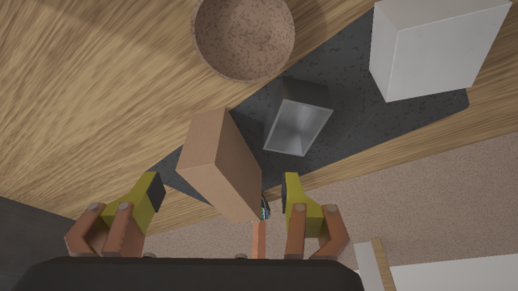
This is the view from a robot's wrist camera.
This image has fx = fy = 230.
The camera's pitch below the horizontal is 40 deg.
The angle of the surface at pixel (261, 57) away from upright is 52 deg.
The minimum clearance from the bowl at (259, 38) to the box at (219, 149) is 77mm.
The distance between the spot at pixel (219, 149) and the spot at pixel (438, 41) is 280mm.
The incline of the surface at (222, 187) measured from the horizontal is 0 deg.
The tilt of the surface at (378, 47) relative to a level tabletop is 90 deg.
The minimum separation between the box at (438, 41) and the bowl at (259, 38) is 94mm.
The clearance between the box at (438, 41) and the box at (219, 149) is 228mm.
